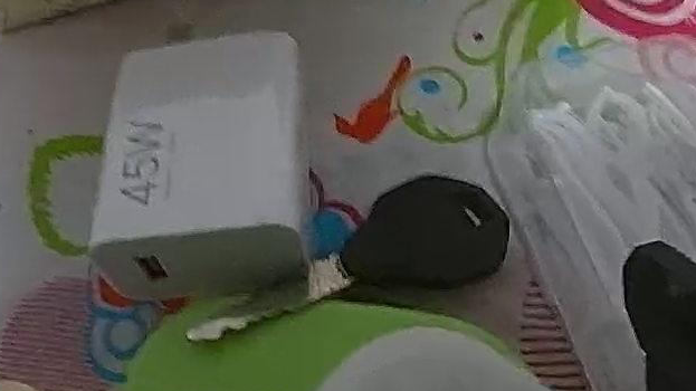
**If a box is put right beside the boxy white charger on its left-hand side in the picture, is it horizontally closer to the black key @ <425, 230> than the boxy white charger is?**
no

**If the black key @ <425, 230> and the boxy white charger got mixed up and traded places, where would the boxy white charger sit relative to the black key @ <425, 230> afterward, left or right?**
right

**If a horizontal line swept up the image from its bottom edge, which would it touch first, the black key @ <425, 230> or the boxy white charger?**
the black key

